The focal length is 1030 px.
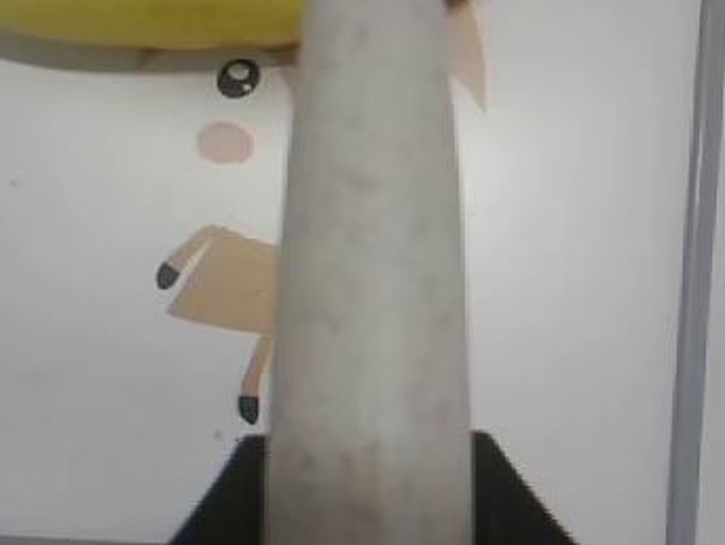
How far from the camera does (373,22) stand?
0.10 meters

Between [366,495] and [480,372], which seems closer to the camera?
[366,495]

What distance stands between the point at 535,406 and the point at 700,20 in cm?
11.2

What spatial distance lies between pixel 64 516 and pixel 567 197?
0.15 metres

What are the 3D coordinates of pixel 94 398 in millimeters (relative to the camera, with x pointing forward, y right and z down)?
(256, -66, 31)

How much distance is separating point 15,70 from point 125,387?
3.28 inches

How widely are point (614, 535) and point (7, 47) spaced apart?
196 millimetres

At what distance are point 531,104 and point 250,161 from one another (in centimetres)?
7.5

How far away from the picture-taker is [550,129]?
0.892ft

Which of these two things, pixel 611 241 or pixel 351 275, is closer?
pixel 351 275

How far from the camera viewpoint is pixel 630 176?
273mm

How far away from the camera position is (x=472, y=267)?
26.7 centimetres

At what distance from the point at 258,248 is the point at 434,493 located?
0.18 meters

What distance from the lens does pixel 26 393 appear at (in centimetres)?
25.5

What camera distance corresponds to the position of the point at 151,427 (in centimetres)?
25.6

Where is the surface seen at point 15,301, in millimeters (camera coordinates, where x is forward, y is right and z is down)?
(257, -85, 7)

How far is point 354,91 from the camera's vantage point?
94mm

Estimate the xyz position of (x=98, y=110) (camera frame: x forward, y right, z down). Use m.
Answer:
(0.262, -0.066, -0.040)

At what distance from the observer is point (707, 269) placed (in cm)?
27.3

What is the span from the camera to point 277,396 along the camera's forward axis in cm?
9.1
